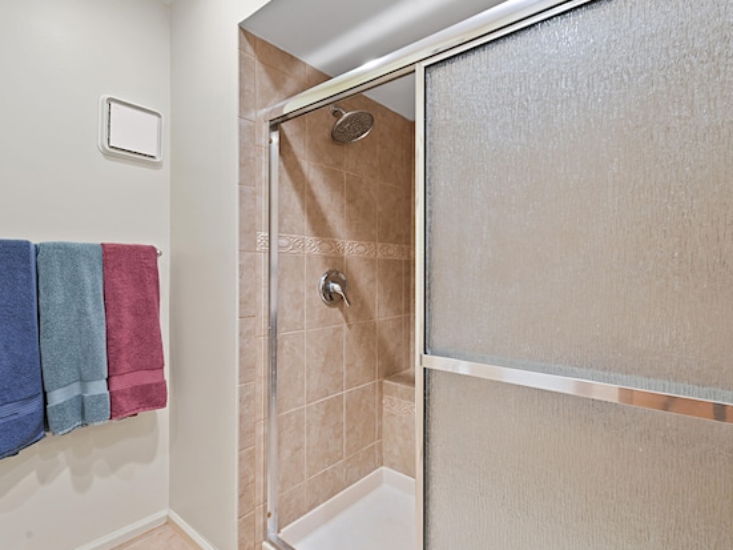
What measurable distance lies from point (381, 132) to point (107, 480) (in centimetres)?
199

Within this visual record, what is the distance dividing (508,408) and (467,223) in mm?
424

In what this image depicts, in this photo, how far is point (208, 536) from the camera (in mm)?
1479

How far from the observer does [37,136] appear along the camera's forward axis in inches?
51.8

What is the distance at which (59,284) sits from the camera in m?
1.31

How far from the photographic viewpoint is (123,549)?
59.4 inches

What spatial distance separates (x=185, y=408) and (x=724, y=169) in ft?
5.95

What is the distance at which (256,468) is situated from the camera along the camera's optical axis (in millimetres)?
1434

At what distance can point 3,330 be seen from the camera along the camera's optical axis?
3.88 ft

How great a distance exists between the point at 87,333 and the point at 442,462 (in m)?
1.29

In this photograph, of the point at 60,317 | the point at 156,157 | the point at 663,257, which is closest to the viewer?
the point at 663,257

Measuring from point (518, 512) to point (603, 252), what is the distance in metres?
0.58

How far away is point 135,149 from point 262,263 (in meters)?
0.72

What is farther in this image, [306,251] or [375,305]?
[375,305]

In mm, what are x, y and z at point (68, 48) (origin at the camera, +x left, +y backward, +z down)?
(1089, -1379, -827)

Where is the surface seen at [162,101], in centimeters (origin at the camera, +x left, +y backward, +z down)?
(88, -163, -75)

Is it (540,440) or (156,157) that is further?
(156,157)

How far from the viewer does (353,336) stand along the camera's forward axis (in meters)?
1.87

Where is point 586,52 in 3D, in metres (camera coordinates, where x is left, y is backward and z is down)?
(-0.42, -0.72, -0.43)

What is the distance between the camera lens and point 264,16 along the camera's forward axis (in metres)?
1.29

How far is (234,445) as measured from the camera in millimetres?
1371

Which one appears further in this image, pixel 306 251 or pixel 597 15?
pixel 306 251

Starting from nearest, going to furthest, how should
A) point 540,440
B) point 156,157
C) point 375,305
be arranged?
1. point 540,440
2. point 156,157
3. point 375,305
